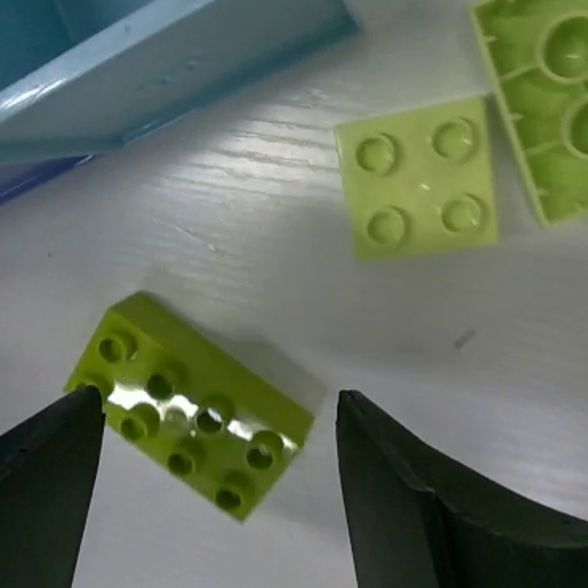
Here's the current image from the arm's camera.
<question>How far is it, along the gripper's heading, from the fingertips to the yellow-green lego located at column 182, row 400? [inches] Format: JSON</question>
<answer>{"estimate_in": 0.4}</answer>
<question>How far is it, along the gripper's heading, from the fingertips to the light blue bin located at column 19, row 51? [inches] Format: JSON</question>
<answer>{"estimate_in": 2.2}</answer>
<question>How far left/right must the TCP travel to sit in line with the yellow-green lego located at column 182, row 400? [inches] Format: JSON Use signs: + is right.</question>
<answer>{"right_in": -0.4}</answer>
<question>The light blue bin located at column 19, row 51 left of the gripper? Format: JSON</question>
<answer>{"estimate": true}</answer>
